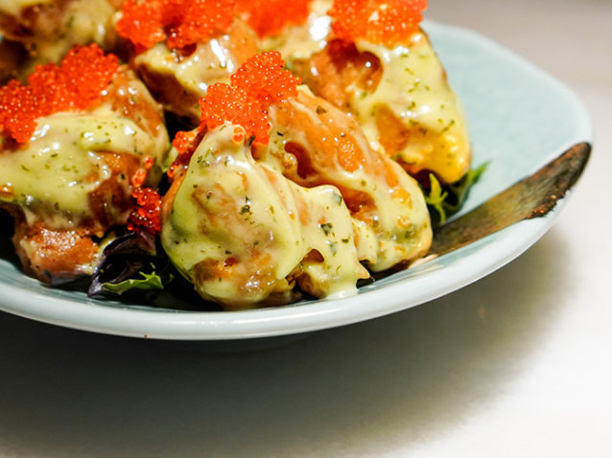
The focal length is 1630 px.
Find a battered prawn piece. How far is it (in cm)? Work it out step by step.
Pixel: (285, 195)
Edge pixels: (176, 158), (428, 248)
Apparent span = √((428 − 176)² + (248 − 158)²) = 268 px
Physical span ≈ 6.3 cm
Depth = focal length × physical span / apparent span = 1630 × 6.3 / 268 = 38.3 cm
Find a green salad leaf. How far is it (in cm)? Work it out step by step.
Pixel: (450, 194)
Edge pixels: (430, 211), (486, 163)
Apparent span = √((486 − 430)² + (211 − 163)²) = 74 px
Physical span ≈ 2.0 cm
Depth = focal length × physical span / apparent span = 1630 × 2.0 / 74 = 44.1 cm
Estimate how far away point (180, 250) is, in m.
0.380
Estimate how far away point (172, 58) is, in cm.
42.2
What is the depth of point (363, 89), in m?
0.435
